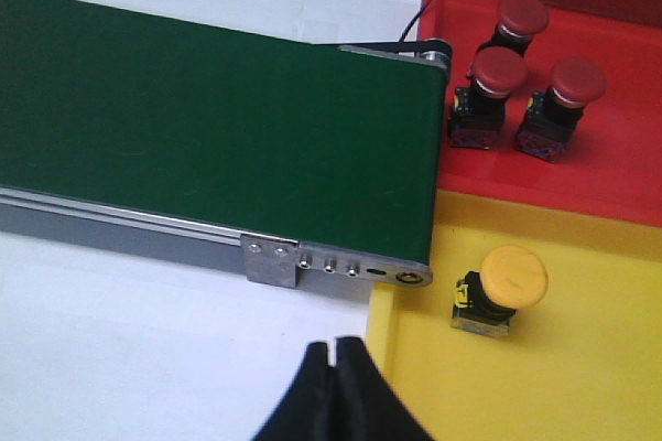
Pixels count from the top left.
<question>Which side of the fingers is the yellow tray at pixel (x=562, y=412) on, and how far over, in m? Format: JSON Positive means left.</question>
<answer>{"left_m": -0.142}</answer>
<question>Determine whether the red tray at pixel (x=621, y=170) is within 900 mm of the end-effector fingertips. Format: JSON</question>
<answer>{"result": true}</answer>
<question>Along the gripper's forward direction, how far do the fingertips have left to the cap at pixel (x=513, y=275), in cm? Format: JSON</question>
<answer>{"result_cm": 17.7}</answer>
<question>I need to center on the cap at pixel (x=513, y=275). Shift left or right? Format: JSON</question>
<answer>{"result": "right"}</answer>
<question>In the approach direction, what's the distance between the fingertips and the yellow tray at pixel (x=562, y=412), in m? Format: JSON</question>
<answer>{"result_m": 0.186}</answer>
